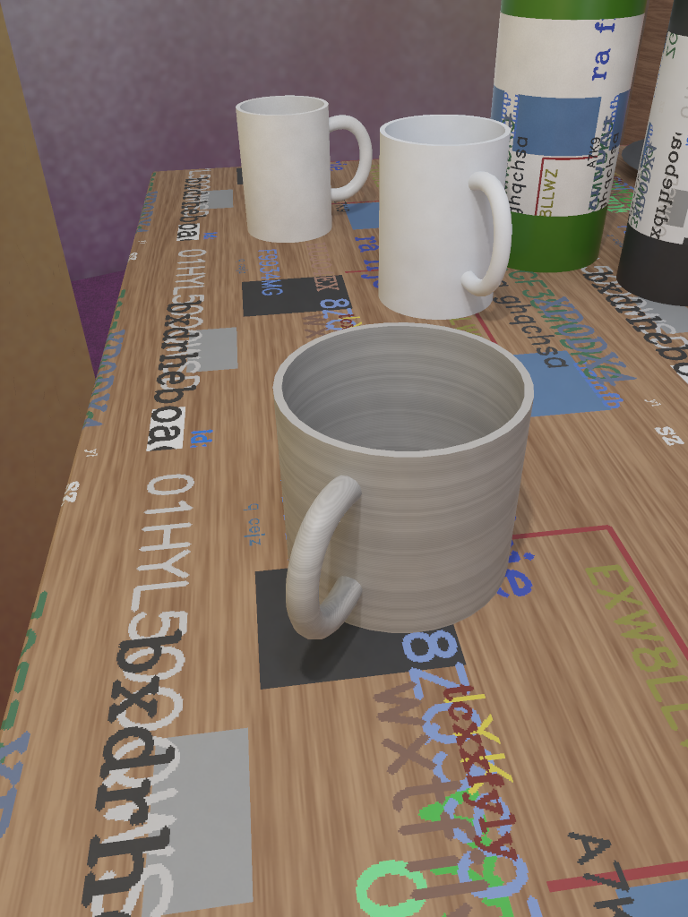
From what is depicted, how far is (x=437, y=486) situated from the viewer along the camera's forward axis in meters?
0.23

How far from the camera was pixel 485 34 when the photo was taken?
10.391 ft

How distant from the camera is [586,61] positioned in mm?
448

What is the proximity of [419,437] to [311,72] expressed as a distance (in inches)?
116.69

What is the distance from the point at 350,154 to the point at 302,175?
2.80m

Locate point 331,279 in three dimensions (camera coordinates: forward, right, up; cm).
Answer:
(52.5, -0.9, 12.6)

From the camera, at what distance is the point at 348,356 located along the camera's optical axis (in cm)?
29.5

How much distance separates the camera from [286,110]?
1.929ft

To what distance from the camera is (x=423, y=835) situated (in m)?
0.21

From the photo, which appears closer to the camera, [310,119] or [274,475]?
[274,475]

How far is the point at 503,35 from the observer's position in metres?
0.47

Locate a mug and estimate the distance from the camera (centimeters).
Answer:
(442,214), 43.2 centimeters

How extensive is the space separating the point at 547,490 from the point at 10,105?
23.83 inches

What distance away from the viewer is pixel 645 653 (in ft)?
0.85

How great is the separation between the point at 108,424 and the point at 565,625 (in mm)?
244

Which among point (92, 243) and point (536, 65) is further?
point (92, 243)

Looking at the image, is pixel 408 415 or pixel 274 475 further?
pixel 274 475

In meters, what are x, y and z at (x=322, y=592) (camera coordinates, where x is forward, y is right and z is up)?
(0.273, -0.008, -0.049)
